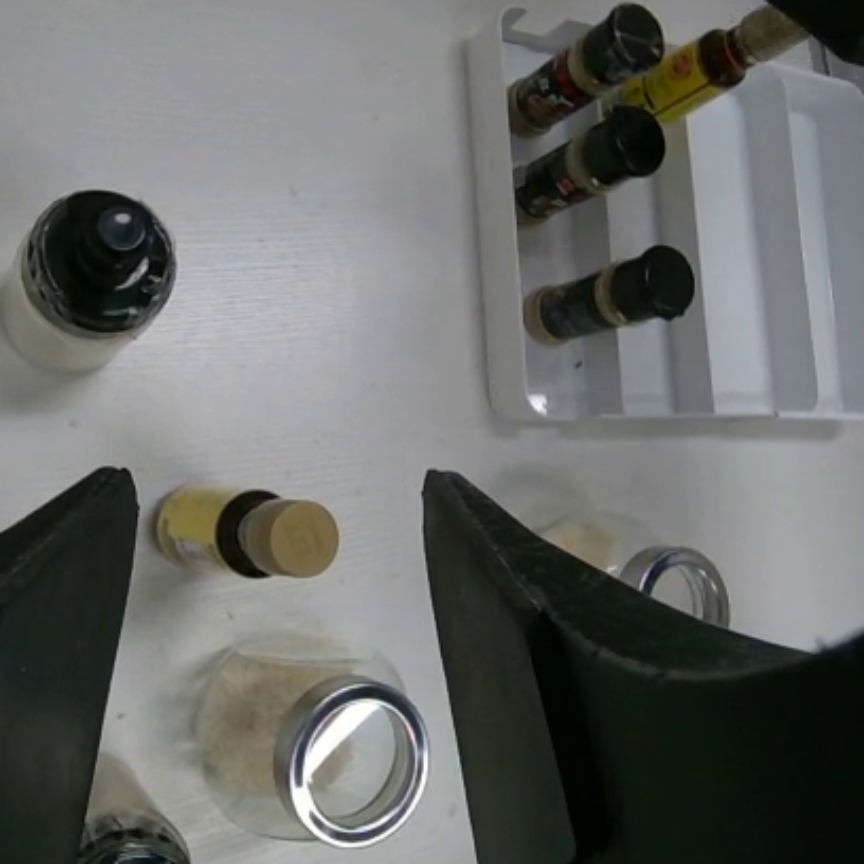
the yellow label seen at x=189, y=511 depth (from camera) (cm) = 37.9
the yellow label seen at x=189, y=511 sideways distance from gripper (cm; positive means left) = +4.9
